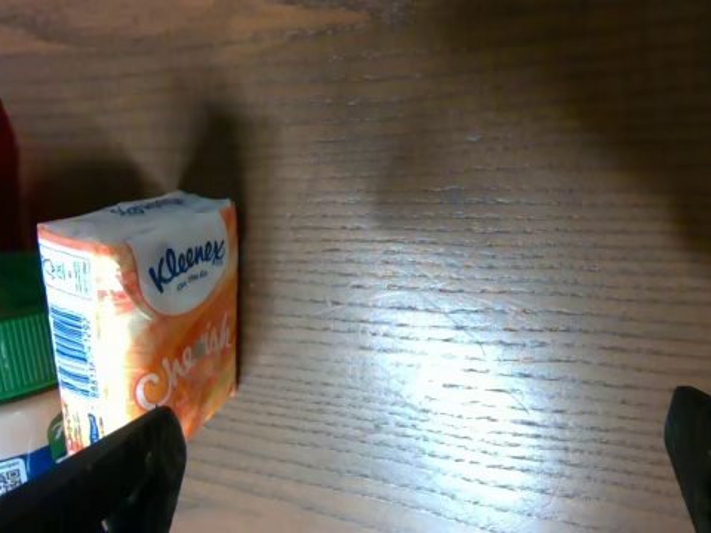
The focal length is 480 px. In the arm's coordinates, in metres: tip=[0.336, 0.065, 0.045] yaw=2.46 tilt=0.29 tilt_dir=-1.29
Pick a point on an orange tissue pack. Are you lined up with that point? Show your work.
Orange tissue pack: at (138, 258)
Going straight down, the gripper lands at: (457, 330)
Offset right in the image ≈ -0.072 m
Offset up in the image ≈ 0.029 m
Image right, in the arm's axes = (cos(yaw), sin(yaw)) = (cos(2.46), sin(2.46)) = (-0.777, 0.630)
Image up, in the arm's axes = (-sin(yaw), cos(yaw)) = (-0.630, -0.777)
Move = offset right * image right + offset up * image up = -0.072 * (-0.777, 0.630) + 0.029 * (-0.630, -0.777) = (0.038, -0.068) m
New position = tip + move = (0.336, 0.065) + (0.038, -0.068) = (0.374, -0.003) m
Distance to move = sqrt(0.038^2 + (-0.068)^2) = 0.078 m
Lined up (within 0.02 m)? 0.078 >= 0.02, so no
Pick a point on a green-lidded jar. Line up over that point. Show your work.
Green-lidded jar: at (3, 424)
Going straight down, the gripper lands at: (457, 330)
Offset right in the image ≈ -0.118 m
Offset up in the image ≈ -0.020 m
Image right, in the arm's axes = (cos(yaw), sin(yaw)) = (cos(2.46), sin(2.46)) = (-0.777, 0.630)
Image up, in the arm's axes = (-sin(yaw), cos(yaw)) = (-0.630, -0.777)
Move = offset right * image right + offset up * image up = -0.118 * (-0.777, 0.630) + (-0.020) * (-0.630, -0.777) = (0.104, -0.059) m
New position = tip + move = (0.336, 0.065) + (0.104, -0.059) = (0.440, 0.006) m
Distance to move = sqrt(0.104^2 + (-0.059)^2) = 0.120 m
Lined up already (within 0.02 m)? 0.120 >= 0.02, so no
